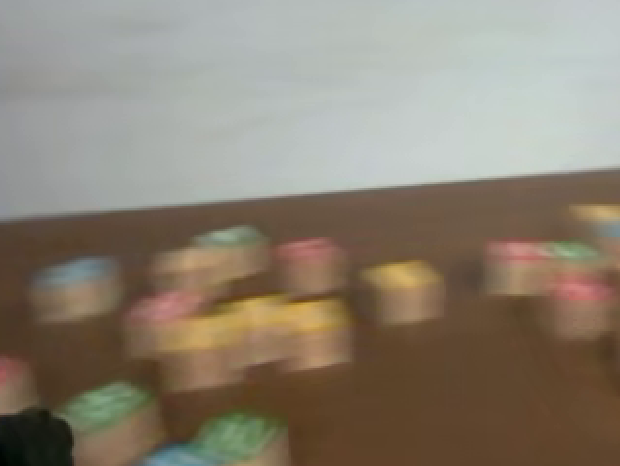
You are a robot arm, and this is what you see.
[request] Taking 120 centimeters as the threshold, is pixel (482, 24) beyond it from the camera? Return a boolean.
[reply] false
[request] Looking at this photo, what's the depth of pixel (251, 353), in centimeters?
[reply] roughly 40.6 centimeters
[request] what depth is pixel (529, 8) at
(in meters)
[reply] roughly 0.584 meters
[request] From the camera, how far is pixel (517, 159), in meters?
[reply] roughly 0.658 meters
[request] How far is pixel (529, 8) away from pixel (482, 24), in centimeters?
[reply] roughly 4.9 centimeters
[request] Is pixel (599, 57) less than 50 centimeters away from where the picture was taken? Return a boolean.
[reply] false
